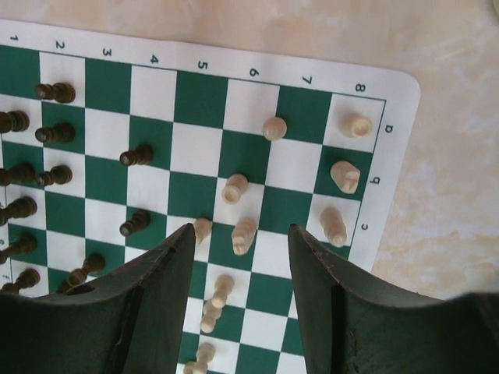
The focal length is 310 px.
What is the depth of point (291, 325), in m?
0.26
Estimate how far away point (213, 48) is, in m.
0.21
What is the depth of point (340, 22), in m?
0.20
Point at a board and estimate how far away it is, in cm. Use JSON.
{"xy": [198, 103], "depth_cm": 22.5}
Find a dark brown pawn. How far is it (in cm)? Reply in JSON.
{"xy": [61, 93], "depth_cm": 22.2}
